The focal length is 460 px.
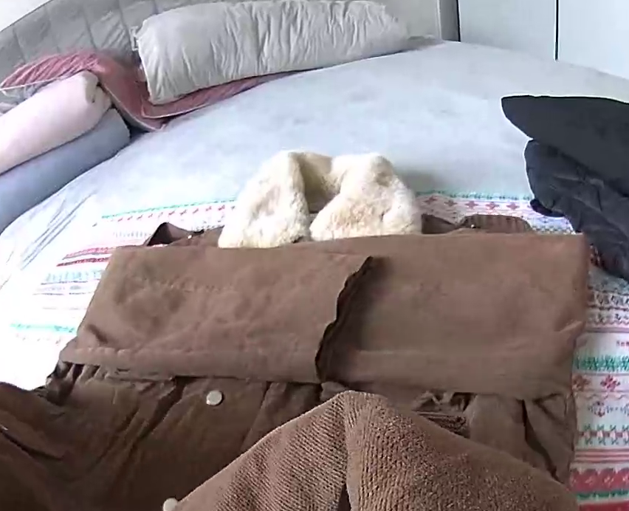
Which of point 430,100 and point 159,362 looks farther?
point 430,100

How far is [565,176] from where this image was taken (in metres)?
0.572

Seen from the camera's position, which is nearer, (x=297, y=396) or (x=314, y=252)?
(x=297, y=396)

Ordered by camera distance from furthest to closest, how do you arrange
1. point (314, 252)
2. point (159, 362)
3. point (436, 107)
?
point (436, 107), point (314, 252), point (159, 362)

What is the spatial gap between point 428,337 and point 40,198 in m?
1.239

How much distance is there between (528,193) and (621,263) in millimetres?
208

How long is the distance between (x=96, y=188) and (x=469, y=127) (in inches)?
34.64

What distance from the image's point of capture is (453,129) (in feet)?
2.729

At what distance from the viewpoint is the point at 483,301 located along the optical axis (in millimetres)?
382

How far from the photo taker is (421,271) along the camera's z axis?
0.434m

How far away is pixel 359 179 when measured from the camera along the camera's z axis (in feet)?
1.834

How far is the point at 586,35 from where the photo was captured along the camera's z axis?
178.1cm

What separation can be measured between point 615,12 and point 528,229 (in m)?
1.955

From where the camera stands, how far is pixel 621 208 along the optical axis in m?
0.475

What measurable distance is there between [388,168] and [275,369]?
31.9 cm

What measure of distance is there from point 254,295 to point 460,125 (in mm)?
592

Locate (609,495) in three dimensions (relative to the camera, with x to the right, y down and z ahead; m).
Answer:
(0.201, 0.157, 0.231)

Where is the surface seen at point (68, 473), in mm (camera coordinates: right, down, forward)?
(-243, 181, 349)

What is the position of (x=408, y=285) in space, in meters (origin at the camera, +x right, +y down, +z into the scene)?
(0.089, 0.028, 0.426)

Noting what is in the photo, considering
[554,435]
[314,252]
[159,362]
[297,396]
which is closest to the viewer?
[554,435]

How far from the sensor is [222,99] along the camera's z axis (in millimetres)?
1431

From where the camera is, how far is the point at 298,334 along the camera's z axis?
39.0 centimetres
